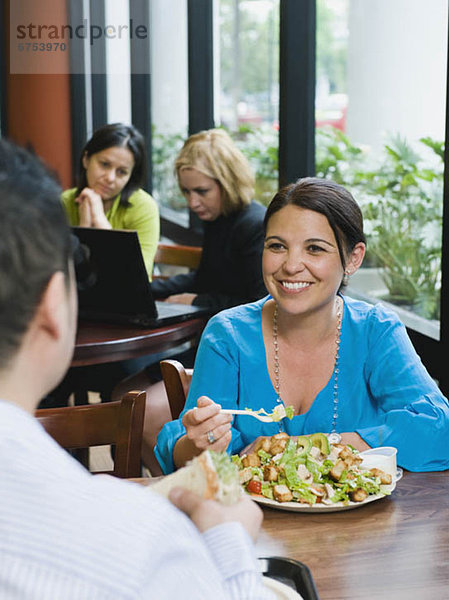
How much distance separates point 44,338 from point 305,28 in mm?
3120

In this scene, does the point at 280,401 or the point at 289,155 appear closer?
the point at 280,401

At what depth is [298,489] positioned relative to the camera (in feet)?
4.84

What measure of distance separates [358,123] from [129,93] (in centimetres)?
378

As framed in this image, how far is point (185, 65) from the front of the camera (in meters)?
5.44

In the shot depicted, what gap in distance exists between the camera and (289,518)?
144 cm

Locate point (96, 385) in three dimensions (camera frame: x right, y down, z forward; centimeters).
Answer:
(-51, 34, 346)

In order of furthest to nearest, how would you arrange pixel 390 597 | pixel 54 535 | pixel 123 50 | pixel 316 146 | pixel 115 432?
pixel 123 50
pixel 316 146
pixel 115 432
pixel 390 597
pixel 54 535

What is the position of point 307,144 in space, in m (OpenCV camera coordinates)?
(0.36, -0.67, 3.72)

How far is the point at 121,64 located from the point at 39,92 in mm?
1007

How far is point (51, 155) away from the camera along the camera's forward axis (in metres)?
7.60

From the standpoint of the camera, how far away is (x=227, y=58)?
15.6 ft

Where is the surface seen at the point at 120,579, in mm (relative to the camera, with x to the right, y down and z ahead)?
(-86, 230, 708)

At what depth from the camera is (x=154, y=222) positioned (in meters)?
4.09

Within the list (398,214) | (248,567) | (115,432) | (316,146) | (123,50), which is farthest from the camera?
(123,50)

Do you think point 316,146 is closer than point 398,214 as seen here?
No

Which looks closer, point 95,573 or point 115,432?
point 95,573

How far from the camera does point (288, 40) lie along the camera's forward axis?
362 cm

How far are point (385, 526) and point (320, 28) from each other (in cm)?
262

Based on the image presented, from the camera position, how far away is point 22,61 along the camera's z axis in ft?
24.8

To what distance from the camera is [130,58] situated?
6602mm

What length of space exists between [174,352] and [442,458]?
1770 mm

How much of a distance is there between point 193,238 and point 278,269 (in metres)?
3.45
